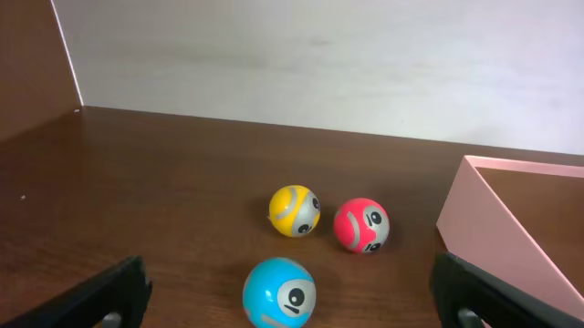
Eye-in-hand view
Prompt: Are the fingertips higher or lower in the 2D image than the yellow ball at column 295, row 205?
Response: lower

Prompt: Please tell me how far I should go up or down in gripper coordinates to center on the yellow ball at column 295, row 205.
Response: down by 11 cm

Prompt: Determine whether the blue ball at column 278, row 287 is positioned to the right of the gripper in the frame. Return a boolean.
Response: false

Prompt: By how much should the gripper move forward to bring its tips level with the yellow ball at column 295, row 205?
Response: roughly 20 cm

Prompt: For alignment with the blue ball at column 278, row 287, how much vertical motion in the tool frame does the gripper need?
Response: down by 11 cm

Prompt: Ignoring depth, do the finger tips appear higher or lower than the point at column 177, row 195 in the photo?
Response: lower

